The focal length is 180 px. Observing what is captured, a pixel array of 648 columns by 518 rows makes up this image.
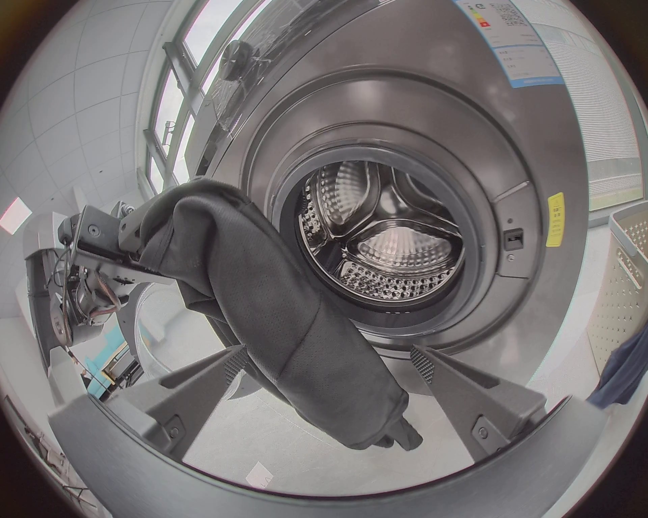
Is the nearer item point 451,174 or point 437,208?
point 451,174

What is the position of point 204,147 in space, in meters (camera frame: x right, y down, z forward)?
(-0.214, -0.199, 0.240)

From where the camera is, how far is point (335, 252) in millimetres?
572

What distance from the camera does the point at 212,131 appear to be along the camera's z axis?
0.692ft

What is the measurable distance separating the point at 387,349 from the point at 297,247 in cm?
28.9

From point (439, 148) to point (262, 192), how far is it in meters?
0.248

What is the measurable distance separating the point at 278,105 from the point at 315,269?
1.019 feet

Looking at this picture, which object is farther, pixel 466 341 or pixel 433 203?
pixel 433 203

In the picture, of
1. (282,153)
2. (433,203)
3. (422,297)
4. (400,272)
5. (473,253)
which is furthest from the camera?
(400,272)

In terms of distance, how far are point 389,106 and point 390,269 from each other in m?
0.470

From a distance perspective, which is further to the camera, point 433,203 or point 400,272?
point 400,272

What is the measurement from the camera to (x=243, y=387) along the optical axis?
35.9 centimetres

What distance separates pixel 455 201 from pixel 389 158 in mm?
75

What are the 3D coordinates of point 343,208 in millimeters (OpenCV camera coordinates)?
(62, -162, 544)

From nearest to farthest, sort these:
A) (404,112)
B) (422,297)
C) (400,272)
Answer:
(404,112) < (422,297) < (400,272)

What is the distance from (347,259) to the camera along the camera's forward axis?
60.9cm

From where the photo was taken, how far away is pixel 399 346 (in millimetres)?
307

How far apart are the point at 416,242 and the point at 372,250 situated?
0.143 meters

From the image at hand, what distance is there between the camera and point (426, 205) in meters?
0.402

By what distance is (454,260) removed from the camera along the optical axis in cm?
42.7

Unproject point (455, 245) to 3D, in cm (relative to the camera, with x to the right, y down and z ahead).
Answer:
(36.6, -3.9, 41.8)

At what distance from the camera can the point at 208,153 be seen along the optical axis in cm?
25.2

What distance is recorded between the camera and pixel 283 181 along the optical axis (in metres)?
0.226
